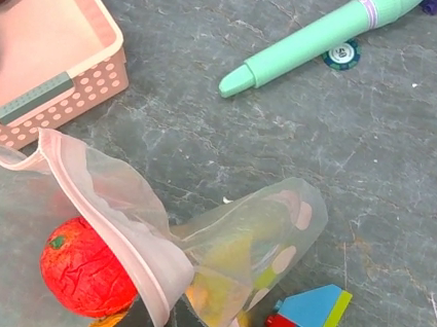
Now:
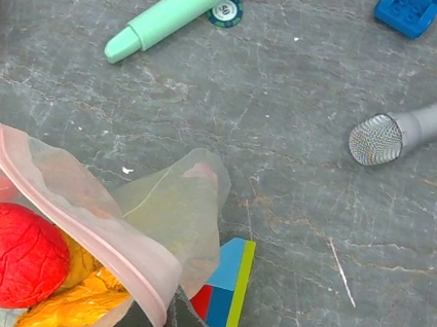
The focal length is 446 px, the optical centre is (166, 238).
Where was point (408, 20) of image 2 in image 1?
out of view
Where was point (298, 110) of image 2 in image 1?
[409, 157]
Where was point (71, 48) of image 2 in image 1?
[187, 81]
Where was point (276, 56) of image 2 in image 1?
[390, 101]
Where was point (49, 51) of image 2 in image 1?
[167, 82]
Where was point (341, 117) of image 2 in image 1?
out of view
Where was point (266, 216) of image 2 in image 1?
[364, 262]
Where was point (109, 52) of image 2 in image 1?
[223, 87]
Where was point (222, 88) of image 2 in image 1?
[331, 130]
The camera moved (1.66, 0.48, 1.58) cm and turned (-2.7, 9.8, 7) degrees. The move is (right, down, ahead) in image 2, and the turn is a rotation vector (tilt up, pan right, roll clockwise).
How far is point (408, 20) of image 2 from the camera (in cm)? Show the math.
In image 1: out of view, so can't triangulate
Estimated depth ≈ 45.5 cm
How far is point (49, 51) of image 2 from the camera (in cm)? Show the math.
In image 1: (167, 82)
Lens distortion: small
Corrected for the turn = (167, 82) rotated by (2.7, -9.8, -7) degrees = (68, 61)
Parallax in x = 68 - 49 = 19 px
Pixels from centre = 68 - 166 = -98 px
Depth = (focal length * move right - pixels from centre * move ahead) / parallax = (446 * 1.66 - (-98) * 1.58) / 19 = (740.36 - (-154.84)) / 19 = 895.2 / 19 = 47.1 cm
